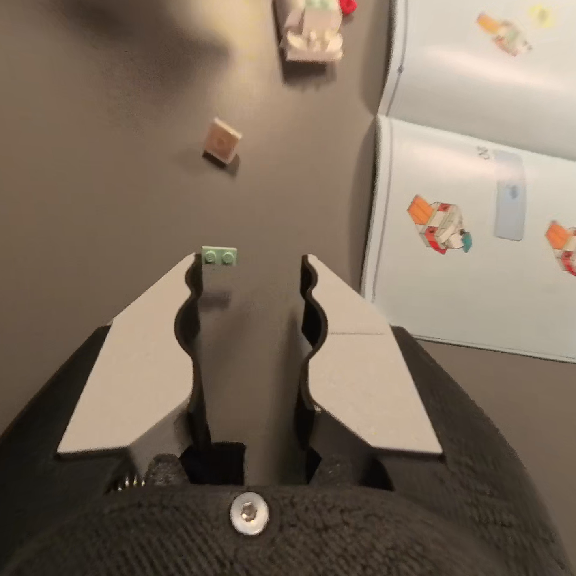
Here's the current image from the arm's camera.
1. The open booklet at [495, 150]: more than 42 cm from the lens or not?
no
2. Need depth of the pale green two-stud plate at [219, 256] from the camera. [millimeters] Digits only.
151
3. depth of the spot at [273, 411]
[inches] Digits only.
6.4
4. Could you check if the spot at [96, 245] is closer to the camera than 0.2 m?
yes
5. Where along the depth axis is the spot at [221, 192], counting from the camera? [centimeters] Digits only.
17.0
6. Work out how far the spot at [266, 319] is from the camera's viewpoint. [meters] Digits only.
0.169
